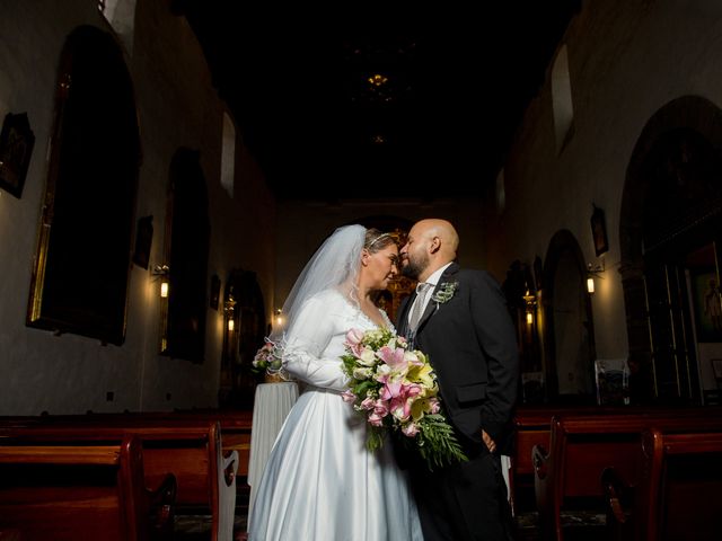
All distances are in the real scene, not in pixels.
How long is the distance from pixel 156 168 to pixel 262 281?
8437 millimetres

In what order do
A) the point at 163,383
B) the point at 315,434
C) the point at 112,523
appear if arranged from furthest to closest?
the point at 163,383 > the point at 315,434 > the point at 112,523

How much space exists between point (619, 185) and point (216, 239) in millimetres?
7449

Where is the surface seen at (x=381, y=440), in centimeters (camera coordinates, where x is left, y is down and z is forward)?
(-9, 75, 257)

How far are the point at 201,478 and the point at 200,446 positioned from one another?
0.26 metres

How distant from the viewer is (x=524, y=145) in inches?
547

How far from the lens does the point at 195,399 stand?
33.5ft

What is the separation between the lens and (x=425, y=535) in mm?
2572

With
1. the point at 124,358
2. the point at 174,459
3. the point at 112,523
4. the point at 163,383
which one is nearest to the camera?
the point at 112,523

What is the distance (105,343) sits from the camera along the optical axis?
670cm

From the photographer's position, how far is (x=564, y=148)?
10719 mm

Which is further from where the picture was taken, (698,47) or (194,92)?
(194,92)

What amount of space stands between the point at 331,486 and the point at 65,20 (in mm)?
5519

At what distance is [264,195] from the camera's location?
56.8 feet

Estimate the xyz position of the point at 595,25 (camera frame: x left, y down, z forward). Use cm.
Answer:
(-358, -376, 895)

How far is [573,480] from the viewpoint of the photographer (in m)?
3.82

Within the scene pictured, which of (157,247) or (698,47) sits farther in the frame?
(157,247)

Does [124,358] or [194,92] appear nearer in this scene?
[124,358]

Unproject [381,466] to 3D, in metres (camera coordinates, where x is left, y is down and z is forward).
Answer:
(-0.09, 0.88, 2.64)

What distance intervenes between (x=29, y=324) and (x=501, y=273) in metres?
13.4

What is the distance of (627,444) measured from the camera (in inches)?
152

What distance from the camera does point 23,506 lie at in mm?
2129

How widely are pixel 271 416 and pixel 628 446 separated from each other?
101 inches
